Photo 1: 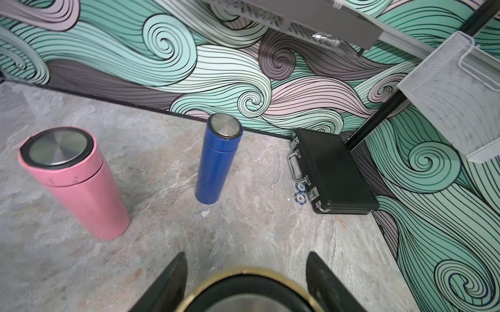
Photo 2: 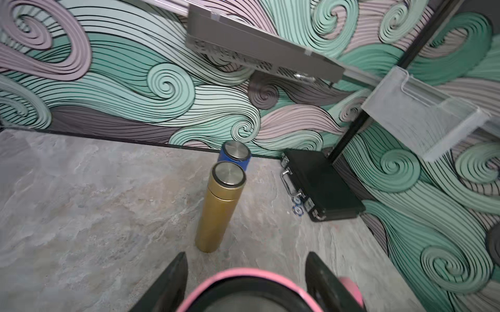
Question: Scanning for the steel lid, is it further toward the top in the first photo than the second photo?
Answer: Yes

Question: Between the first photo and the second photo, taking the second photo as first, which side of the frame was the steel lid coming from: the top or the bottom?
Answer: The bottom

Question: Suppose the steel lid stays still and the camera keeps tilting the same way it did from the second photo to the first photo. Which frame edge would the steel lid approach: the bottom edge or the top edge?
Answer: The top edge

